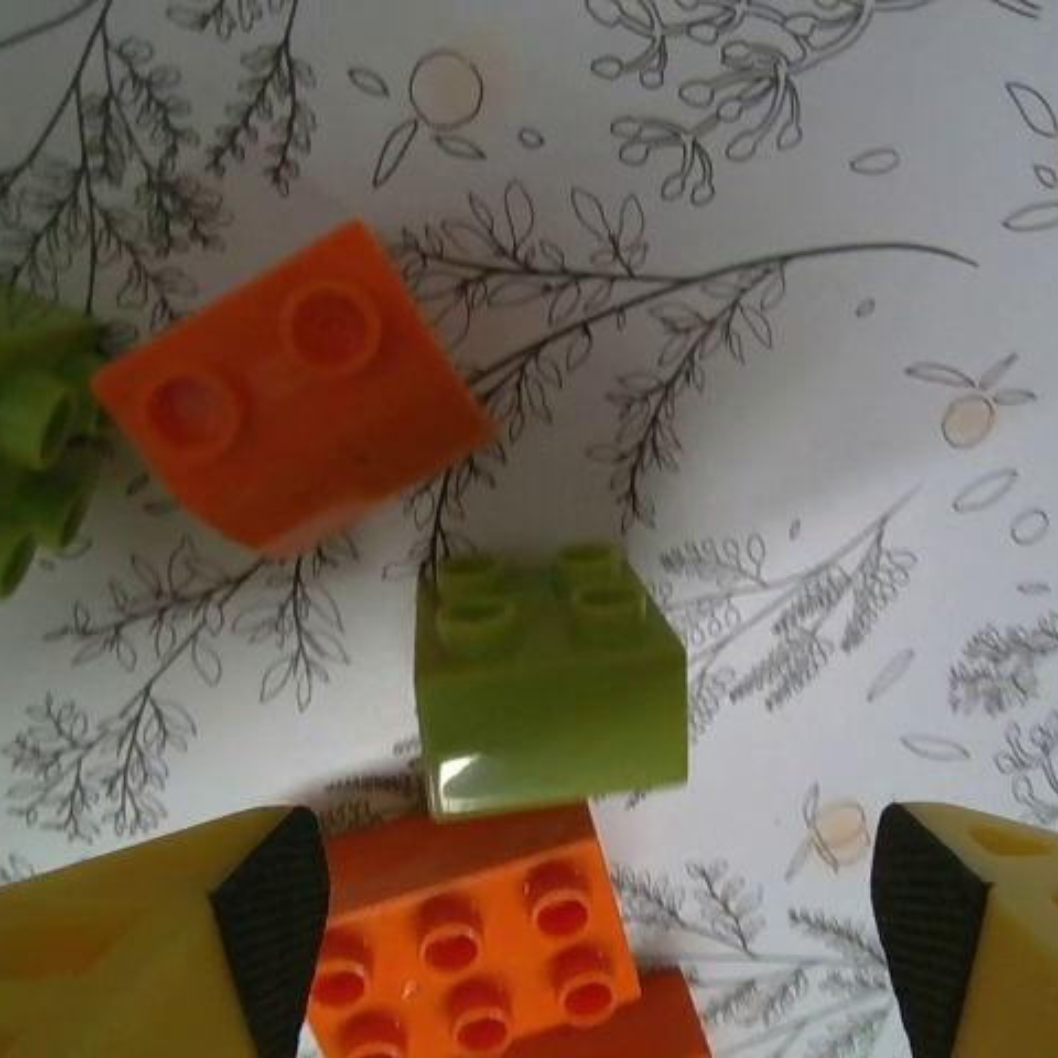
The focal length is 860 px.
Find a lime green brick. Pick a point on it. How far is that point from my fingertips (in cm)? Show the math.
Where the fingertips would meet: pixel (599, 844), depth ≈ 9.4 cm
Lime green brick: pixel (549, 686), depth ≈ 10.1 cm
Ahead = object depth - fingertip depth = 10.1 - 9.4 = 0.7 cm
Right of the fingertips ≈ -0.6 cm
Down from the fingertips ≈ -1.6 cm
Distance = √(ahead² + right² + down²) = √(0.7² + (-0.6)² + (-1.6)²) = 1.8 cm
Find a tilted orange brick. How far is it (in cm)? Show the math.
Pixel: (287, 408)
Edge pixels: (166, 482), (428, 326)
Apparent size = √((428 - 166)² + (482 - 326)²) = 305 px
Real size ≈ 3.1 cm
Distance from the camera = focal length × real size / apparent size = 860 × 3.1 / 305 = 8.7 cm
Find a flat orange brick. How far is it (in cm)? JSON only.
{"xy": [468, 970], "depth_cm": 12.0}
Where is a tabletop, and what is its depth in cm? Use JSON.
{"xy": [1017, 662], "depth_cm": 14.8}
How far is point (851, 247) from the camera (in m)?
0.121
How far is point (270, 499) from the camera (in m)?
0.092
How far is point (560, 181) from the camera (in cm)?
11.2
